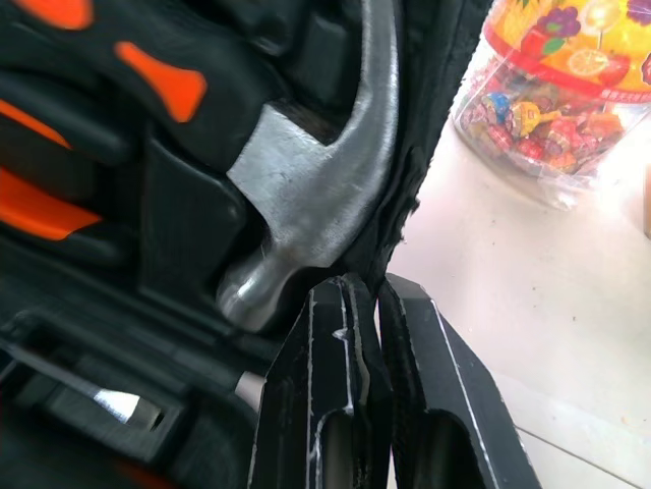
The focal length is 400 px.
The additional distance from the camera to the spot at [542, 359], beyond the spot at [564, 473], is 3.3 centimetres.
The depth of the spot at [40, 289] is 14.0 centimetres.
The straight-line distance between the spot at [521, 118] and the spot at [40, 289] is 29.4 centimetres.
